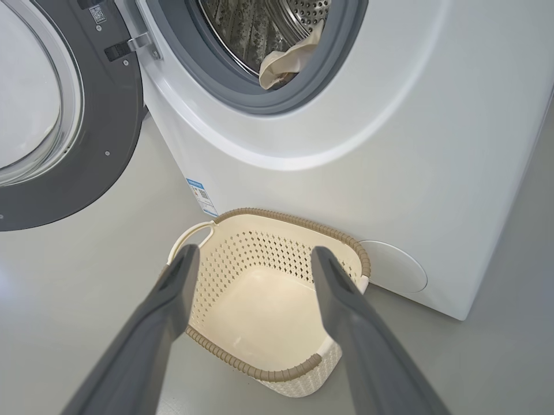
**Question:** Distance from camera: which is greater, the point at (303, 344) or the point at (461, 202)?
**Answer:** point at (303, 344)

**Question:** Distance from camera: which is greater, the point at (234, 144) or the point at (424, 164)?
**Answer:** point at (234, 144)

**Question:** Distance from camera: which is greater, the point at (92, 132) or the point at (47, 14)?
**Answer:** point at (92, 132)

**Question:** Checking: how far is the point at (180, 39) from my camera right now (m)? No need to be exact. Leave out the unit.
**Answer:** 0.40

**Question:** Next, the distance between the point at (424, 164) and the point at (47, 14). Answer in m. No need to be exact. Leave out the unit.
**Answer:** 0.48

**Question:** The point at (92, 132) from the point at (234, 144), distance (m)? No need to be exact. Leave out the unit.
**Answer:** 0.23

